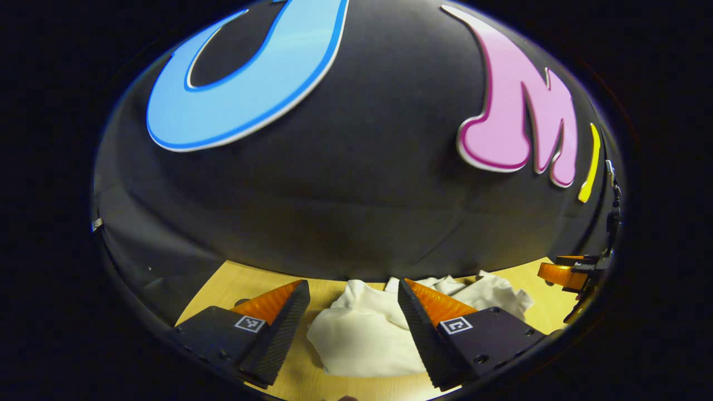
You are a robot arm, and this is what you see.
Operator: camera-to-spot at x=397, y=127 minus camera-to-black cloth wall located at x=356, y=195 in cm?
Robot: -4.7
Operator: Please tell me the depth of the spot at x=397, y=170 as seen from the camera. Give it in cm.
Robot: 16.1
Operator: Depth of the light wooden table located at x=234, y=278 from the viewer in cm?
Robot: 32.4
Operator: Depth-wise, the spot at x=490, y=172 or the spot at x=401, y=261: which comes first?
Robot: spot at x=490, y=172
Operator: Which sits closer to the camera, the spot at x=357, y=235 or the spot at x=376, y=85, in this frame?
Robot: spot at x=376, y=85
